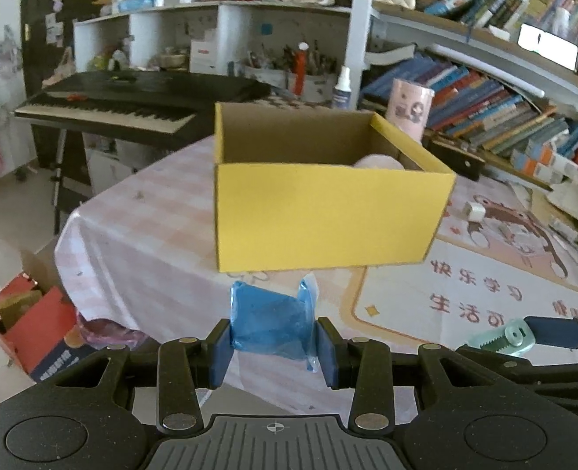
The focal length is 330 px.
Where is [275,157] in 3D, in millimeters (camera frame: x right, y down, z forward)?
(-20, -115, 480)

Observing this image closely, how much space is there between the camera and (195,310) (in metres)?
0.344

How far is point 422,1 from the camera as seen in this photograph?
1.925 feet

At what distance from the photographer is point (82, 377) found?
0.072 metres

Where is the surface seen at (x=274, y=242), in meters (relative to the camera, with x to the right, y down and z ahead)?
(-0.013, 0.007, 0.310)

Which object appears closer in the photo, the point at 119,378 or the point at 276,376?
the point at 119,378

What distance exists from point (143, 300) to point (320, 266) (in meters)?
0.239

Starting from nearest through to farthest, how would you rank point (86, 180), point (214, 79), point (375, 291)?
point (375, 291) → point (214, 79) → point (86, 180)

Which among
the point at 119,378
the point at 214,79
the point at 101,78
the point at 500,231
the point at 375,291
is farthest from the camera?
the point at 101,78

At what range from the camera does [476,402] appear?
5.9cm

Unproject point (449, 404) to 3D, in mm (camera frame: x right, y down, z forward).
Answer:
(37, 38, 60)

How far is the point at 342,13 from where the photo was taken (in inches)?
29.89

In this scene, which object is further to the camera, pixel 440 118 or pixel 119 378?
pixel 440 118

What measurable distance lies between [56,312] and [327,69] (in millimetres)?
1081

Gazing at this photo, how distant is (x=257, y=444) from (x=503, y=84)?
88.6 centimetres

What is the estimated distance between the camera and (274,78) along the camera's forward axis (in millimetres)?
899

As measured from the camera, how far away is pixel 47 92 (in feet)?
2.961

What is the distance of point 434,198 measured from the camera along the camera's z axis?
1.032 ft

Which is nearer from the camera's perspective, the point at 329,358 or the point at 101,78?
the point at 329,358

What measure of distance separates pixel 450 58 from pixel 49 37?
2.155 m

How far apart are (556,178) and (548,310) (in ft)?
1.656

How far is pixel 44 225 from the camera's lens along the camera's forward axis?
144.9 centimetres

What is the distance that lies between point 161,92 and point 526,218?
3.061ft
